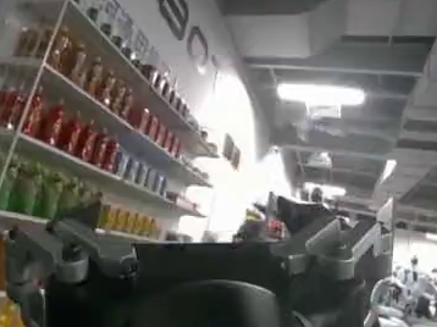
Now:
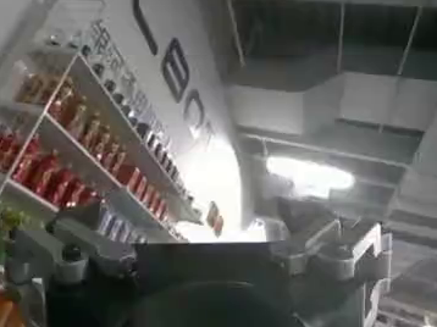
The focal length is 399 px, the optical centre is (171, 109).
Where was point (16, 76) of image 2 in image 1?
[10, 31]
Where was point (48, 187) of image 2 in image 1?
[60, 137]
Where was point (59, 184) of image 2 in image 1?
[71, 133]
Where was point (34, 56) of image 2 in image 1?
[24, 8]
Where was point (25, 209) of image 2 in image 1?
[41, 160]
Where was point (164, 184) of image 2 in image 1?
[175, 123]
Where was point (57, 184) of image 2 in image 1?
[70, 133]
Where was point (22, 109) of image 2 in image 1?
[21, 63]
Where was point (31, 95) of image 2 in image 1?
[28, 48]
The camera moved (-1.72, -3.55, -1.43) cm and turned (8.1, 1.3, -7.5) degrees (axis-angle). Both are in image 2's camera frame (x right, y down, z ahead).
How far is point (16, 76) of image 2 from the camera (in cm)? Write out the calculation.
In image 1: (10, 31)
Lens distortion: small
Corrected for the turn = (10, 31) rotated by (-8.1, -1.3, 7.5) degrees = (11, 67)
Parallax in y = 67 - 76 = -9 px, too small to triangulate
Estimated depth ≈ 157.8 cm
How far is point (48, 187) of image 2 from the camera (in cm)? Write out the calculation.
In image 1: (60, 137)
Lens distortion: small
Corrected for the turn = (60, 137) rotated by (-8.1, -1.3, 7.5) degrees = (42, 179)
Parallax in y = 179 - 187 = -8 px, too small to triangulate
Estimated depth ≈ 158.8 cm
